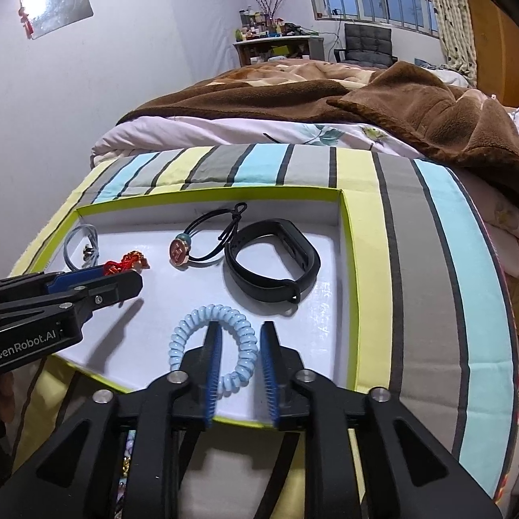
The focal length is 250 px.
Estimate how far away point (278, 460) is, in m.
0.095
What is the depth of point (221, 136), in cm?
44.5
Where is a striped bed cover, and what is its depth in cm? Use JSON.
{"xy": [436, 319], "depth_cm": 11.6}
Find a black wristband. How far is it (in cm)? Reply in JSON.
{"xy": [259, 287], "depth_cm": 14.2}
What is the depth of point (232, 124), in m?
0.433
